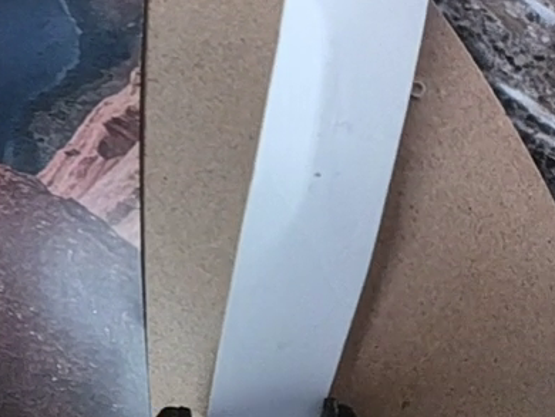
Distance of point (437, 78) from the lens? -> Approximately 9.2 cm.
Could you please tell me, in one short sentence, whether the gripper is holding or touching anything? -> The dark gripper tips at the bottom edge are near the long white strip, but I can't tell for certain whether they are touching it.
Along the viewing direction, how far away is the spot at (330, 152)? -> 9.3 cm or so.
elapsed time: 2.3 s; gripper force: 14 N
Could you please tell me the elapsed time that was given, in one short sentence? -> The elapsed time given is 2.3 s.
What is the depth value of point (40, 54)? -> Its depth is about 11.2 cm.
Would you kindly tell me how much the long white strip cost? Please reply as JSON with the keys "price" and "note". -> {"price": null, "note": "The price can't be determined from the photo."}
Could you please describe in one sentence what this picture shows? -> A long white strip lies across a brown, speckled board-like surface, with a picture of a rocky landscape on the left, a dark marbled surface at the upper right, and dark gripper tips at the bottom edge.
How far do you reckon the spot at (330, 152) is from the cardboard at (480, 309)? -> My estimate is 4.4 cm.
